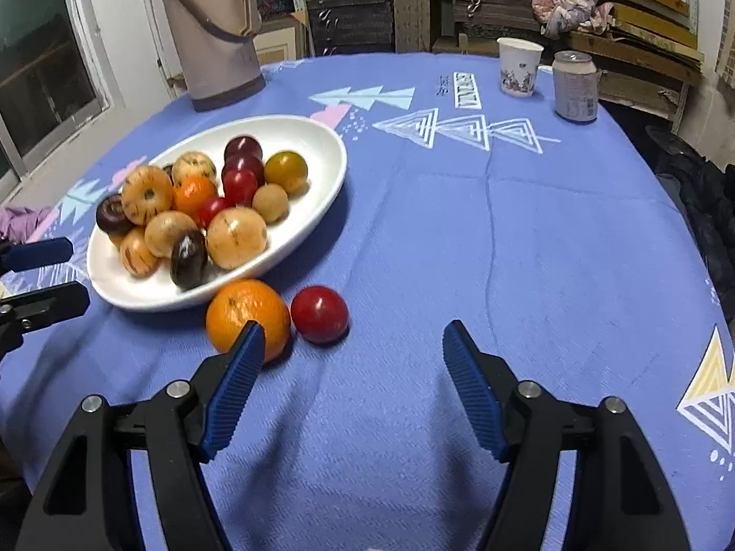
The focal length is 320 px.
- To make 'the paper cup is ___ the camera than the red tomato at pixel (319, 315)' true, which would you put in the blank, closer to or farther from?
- Farther from.
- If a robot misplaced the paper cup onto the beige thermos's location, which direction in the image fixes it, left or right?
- Right.
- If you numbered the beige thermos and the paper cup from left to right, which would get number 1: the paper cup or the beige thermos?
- The beige thermos.
